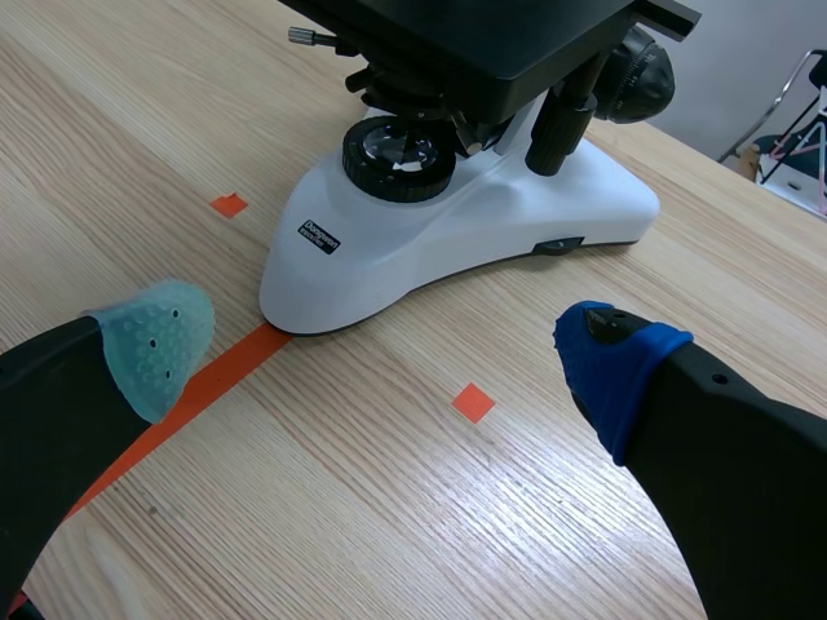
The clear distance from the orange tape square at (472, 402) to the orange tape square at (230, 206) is 0.20 meters.
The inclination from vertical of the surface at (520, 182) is 61°.
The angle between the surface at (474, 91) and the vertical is 2°.
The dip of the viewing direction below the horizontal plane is 53°.
